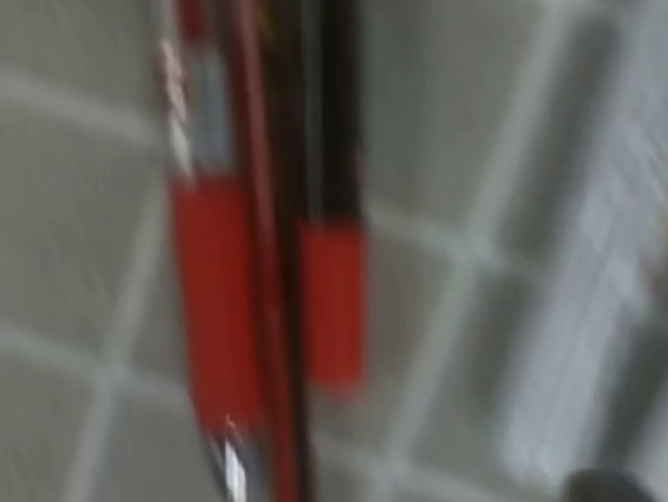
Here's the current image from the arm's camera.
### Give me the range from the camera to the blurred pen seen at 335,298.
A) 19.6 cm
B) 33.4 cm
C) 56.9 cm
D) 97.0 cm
A)

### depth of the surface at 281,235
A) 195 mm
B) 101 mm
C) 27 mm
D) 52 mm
A)

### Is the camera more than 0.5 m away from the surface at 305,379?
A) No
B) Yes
A)

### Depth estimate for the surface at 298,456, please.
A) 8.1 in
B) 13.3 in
A)

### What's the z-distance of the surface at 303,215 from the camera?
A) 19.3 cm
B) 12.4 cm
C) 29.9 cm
A)

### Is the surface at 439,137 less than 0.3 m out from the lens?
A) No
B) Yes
B)

